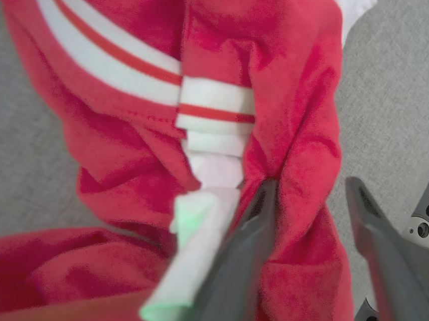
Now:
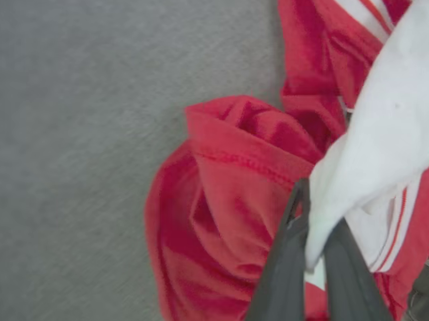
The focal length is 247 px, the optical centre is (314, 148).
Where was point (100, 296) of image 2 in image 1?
out of view
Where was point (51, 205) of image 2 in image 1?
out of view
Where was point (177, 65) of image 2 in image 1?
out of view
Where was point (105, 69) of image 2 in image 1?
out of view
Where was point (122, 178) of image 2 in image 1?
out of view
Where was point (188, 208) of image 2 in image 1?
out of view
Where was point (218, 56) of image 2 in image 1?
out of view
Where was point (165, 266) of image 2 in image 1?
out of view
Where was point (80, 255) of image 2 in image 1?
out of view
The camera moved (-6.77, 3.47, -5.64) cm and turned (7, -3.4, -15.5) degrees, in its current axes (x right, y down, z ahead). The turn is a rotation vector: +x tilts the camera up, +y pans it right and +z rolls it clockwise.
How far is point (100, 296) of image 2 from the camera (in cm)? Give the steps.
In image 1: out of view, so can't triangulate
Depth ~ 14.1 cm
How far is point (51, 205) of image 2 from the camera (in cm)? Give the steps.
In image 1: out of view, so can't triangulate
Depth ~ 13.2 cm
